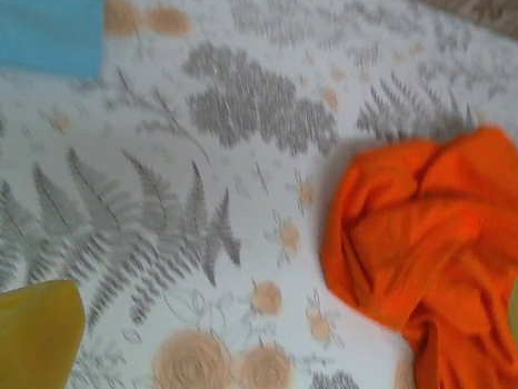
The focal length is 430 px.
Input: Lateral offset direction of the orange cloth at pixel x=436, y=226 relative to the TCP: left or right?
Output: right
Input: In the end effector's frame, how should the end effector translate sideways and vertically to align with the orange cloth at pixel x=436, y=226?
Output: 3.9 in right, 4.4 in down
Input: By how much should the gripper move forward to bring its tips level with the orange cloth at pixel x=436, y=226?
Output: 6.7 in
